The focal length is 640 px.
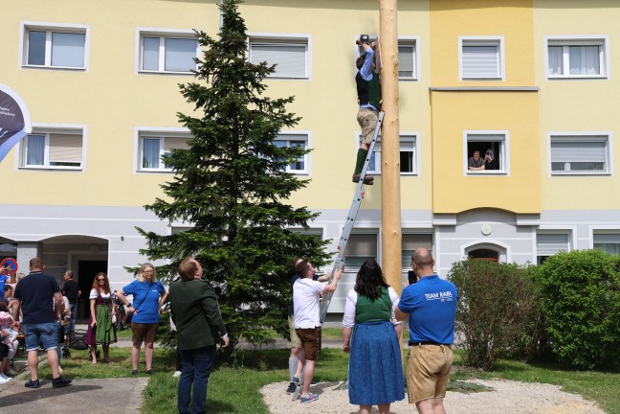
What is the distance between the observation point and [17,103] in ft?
30.1

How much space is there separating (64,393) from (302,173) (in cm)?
1134

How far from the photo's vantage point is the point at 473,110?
1938 centimetres

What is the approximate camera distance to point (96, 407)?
8.21m

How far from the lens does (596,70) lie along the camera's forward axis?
1998cm

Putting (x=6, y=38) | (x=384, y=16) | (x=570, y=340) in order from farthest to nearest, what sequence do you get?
1. (x=6, y=38)
2. (x=570, y=340)
3. (x=384, y=16)

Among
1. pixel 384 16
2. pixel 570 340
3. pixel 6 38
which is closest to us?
pixel 384 16

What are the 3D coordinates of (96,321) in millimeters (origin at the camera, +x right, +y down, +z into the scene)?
(-3980, 2128, 11992)

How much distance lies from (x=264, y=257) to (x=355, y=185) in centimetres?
827

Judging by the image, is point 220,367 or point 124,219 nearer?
point 220,367

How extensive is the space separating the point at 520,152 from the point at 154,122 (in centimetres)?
1090

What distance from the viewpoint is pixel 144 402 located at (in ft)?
28.3

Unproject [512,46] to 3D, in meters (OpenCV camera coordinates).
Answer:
(6.16, -4.88, 19.61)

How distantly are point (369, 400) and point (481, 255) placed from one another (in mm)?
13892

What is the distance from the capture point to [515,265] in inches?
484

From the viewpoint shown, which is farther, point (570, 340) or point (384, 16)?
point (570, 340)

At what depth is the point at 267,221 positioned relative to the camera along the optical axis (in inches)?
469

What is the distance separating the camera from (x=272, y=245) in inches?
462

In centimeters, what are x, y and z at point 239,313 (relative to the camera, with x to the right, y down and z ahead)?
(-124, 189, 1140)

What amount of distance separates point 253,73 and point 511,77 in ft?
33.5

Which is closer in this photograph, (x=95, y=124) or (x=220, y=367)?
(x=220, y=367)

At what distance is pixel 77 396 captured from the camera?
28.9 ft

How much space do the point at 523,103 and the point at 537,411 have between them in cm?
1265
